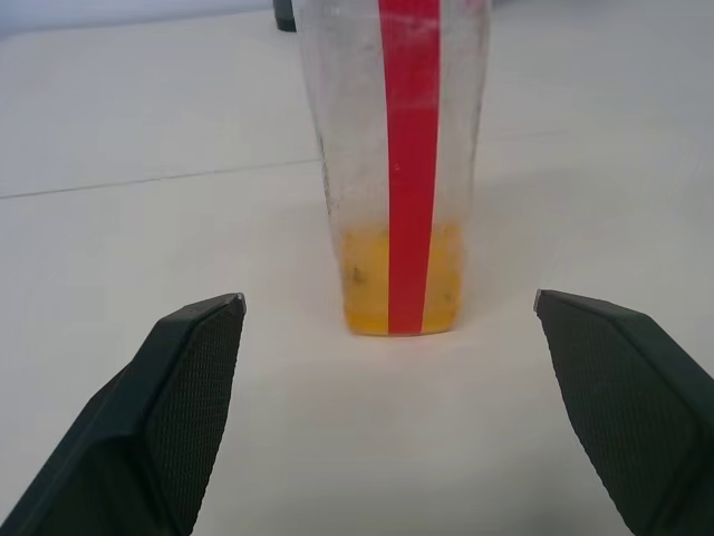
Measured from the camera, the bottle seen at (407, 168) is 12.4 centimeters away.
The distance between the lens and the surface at (417, 324) is 15.9 centimeters.
The straight-line distance between the surface at (674, 476) and the little orange drink seen at (396, 292) is 9.9 centimeters.
The little orange drink seen at (396, 292) has a depth from the camera of 15.2 centimeters.
Judging by eye, the surface at (434, 262) is 14.5 centimeters from the camera.
The surface at (377, 304) lies at roughly 15.6 centimeters from the camera.
The surface at (674, 476) is at a depth of 6.1 centimeters.
